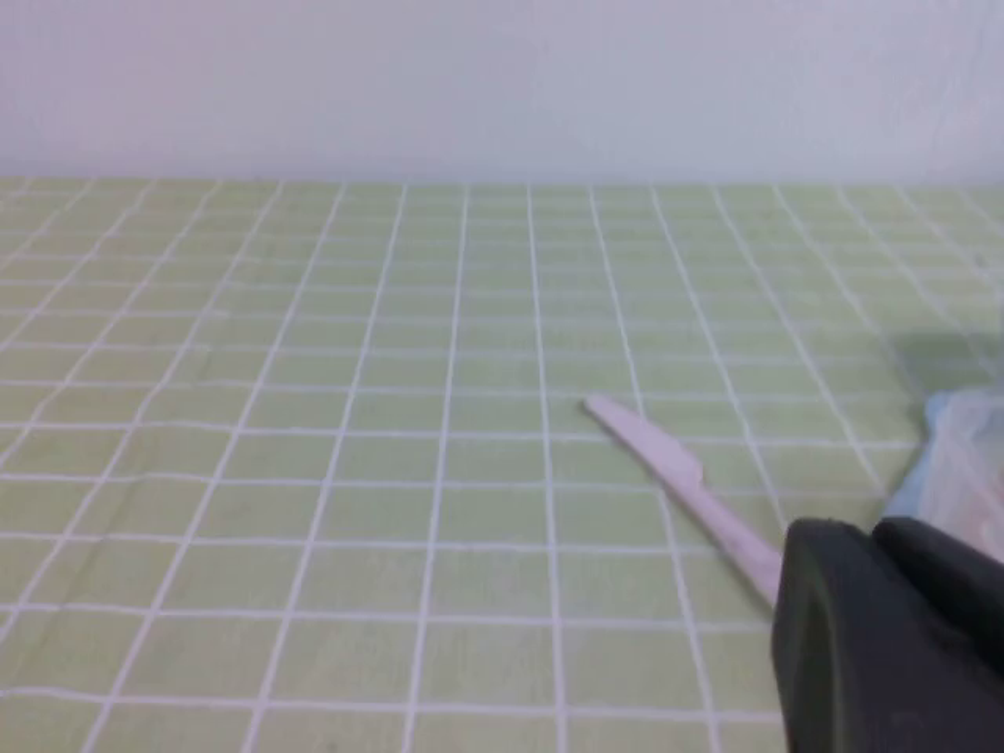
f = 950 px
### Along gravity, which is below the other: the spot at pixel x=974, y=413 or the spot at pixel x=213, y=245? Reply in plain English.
It's the spot at pixel x=213, y=245.

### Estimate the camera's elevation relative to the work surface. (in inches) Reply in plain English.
It's 9.5 in up.

